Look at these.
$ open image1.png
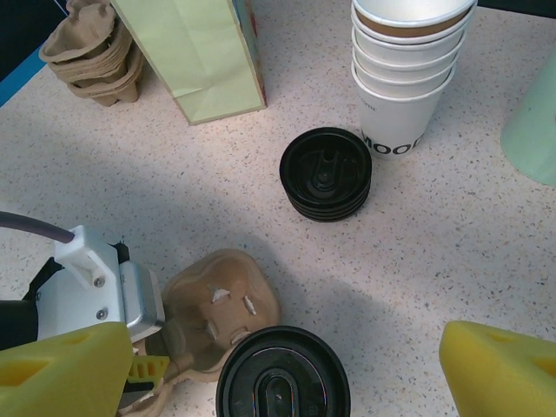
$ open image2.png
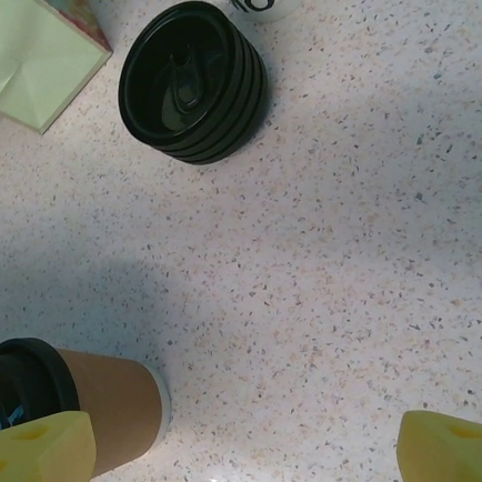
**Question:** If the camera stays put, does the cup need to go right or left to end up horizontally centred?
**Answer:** right

